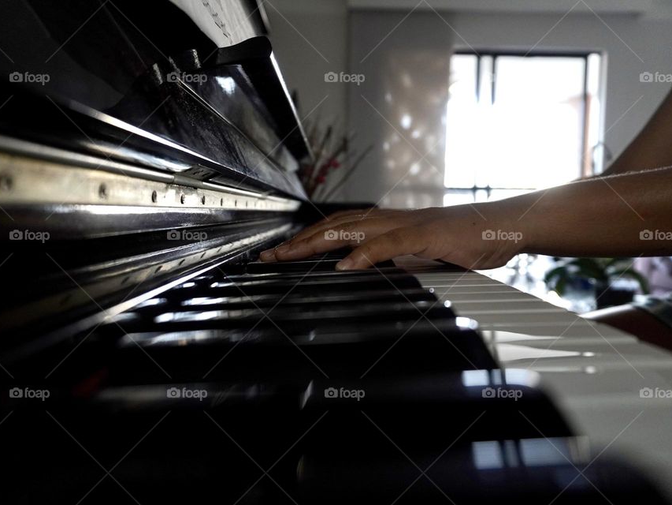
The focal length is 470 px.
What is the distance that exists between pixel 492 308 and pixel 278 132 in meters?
1.30

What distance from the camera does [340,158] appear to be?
455 cm

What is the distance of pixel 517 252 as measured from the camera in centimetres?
61

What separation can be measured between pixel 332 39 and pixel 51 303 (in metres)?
4.80

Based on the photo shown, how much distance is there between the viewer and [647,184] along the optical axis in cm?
51

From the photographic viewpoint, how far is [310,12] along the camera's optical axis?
4485mm

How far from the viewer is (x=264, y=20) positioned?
67.8 inches

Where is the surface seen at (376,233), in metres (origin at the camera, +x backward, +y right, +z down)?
(-0.63, 0.06, -0.03)

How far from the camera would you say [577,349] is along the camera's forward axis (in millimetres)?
238

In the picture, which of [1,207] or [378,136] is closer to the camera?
[1,207]

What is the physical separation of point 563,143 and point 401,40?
2.34 meters

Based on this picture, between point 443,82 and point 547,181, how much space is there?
1767mm

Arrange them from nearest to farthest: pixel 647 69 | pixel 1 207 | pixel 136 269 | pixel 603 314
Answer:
pixel 1 207, pixel 136 269, pixel 603 314, pixel 647 69

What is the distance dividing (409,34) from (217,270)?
4.80m

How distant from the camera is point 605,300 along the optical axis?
2951 mm

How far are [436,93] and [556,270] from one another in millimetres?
2500

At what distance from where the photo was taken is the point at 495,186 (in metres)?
5.40

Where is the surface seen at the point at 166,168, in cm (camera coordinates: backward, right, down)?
(-50, -18, -9)

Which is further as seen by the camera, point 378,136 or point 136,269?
point 378,136

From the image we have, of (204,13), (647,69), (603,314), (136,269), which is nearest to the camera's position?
(136,269)

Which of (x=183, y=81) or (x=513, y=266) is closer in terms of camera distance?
(x=183, y=81)

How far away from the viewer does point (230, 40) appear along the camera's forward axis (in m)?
0.77

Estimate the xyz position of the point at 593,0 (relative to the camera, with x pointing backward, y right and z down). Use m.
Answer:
(-4.75, 2.59, -2.53)
